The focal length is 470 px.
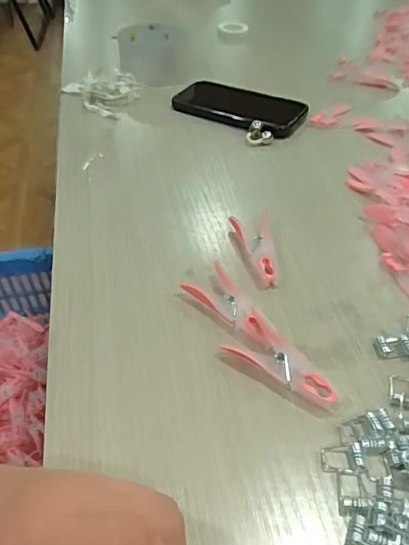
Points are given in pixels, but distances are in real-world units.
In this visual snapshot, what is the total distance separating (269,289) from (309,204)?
13.1 cm

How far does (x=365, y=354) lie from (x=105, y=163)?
0.308 m

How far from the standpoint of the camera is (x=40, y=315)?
0.926 m

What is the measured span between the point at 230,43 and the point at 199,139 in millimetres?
266

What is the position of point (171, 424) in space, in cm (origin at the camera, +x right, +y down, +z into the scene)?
(-2.0, 9.0, 27.7)

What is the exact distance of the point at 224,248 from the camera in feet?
1.254

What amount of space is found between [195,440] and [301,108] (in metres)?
0.407

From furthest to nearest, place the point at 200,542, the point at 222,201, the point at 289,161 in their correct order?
the point at 289,161 → the point at 222,201 → the point at 200,542

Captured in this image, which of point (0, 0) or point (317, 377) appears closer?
point (317, 377)

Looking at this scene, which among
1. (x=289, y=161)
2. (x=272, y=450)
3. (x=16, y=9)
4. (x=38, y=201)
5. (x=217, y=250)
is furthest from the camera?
(x=16, y=9)

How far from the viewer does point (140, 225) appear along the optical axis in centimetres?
41.3

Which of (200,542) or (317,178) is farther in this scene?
(317,178)

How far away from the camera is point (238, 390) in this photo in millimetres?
289

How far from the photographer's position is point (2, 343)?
2.787 feet

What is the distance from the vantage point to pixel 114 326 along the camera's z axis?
1.078 ft

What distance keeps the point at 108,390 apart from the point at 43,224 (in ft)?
4.084

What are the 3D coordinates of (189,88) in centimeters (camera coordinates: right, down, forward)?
(-1.7, -21.2, 56.5)

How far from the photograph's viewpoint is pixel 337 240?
0.406 m

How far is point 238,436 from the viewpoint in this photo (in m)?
0.267

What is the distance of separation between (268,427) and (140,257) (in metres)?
0.176

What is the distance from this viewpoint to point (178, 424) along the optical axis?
10.87 inches

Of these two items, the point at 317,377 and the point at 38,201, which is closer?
the point at 317,377

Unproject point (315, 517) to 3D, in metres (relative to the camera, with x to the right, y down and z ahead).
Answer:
(0.056, 0.125, 0.230)
